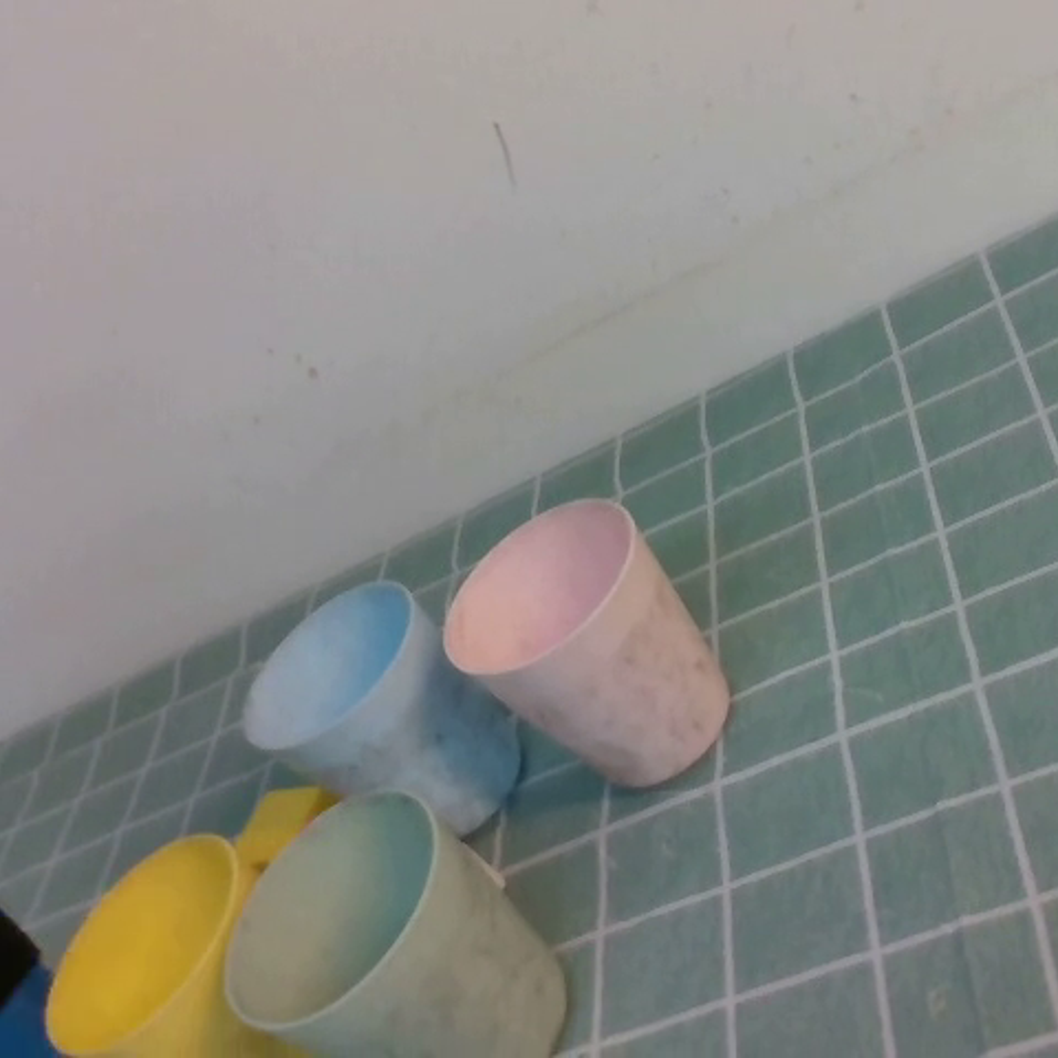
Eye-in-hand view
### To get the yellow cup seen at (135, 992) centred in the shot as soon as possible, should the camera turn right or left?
left

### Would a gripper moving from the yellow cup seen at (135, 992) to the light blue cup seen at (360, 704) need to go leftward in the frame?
no

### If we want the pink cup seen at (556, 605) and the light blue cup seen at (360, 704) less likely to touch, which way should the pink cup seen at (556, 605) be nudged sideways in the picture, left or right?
right

